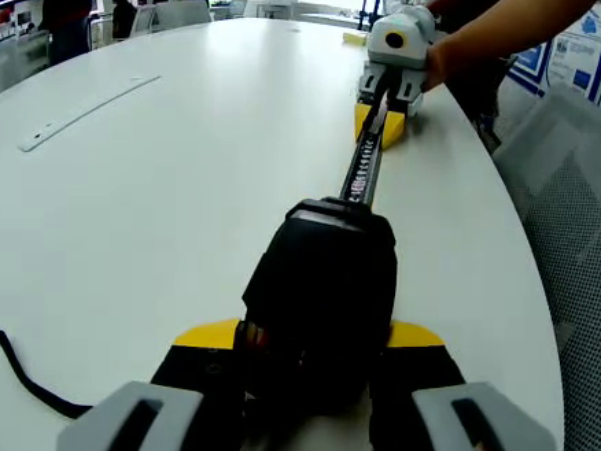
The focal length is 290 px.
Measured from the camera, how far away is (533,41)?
0.25 meters

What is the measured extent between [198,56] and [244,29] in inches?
23.73

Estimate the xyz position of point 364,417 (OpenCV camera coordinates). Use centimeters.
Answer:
(2.9, 9.6, 11.7)

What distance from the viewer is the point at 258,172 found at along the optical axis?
0.821 ft

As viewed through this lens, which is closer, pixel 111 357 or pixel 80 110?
pixel 111 357

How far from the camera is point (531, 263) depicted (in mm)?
194

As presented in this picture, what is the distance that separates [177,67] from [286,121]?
0.34 metres

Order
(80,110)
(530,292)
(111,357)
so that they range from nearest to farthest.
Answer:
(111,357) → (530,292) → (80,110)

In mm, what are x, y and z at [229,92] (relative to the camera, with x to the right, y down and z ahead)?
(-110, -197, 394)

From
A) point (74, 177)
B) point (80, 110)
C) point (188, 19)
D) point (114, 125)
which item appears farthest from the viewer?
point (188, 19)

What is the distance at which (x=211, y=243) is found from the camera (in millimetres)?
187

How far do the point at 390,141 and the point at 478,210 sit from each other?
0.12 m

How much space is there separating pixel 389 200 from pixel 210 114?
0.24 meters

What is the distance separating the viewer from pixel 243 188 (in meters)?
0.23

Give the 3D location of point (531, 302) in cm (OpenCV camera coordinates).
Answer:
(17.6, 6.7, 16.6)

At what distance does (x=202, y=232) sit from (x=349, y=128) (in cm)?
22.8

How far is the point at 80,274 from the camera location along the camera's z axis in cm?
15.0

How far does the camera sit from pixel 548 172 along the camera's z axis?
9.24 inches

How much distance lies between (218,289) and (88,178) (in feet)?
0.59

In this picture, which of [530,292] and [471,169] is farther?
[471,169]

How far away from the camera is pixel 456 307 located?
16.5 centimetres

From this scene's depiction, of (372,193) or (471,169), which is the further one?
(471,169)

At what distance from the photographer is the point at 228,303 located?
0.16 meters
